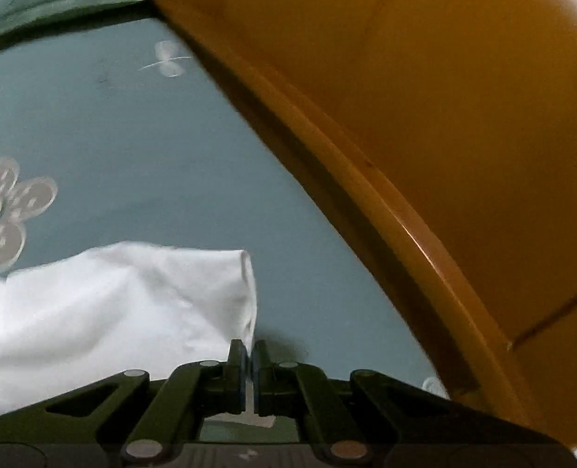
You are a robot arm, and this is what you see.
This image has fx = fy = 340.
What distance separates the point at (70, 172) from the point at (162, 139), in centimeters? As the crow flies, the point at (70, 172) to the point at (162, 139) is 10.8 centimeters.
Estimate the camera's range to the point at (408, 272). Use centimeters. The distance between the lens and the point at (408, 272) is 29.0 centimeters.
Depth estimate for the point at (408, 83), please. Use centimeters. The range from the camera to the point at (408, 83) is 25.1 centimeters.
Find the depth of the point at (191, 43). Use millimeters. Seen from the camera, the point at (191, 43) lies at a depth of 495 millimeters.
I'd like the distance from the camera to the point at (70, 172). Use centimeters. Seen from the camera, the point at (70, 172) lies at a depth of 29.5 centimeters.
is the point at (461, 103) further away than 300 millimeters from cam no
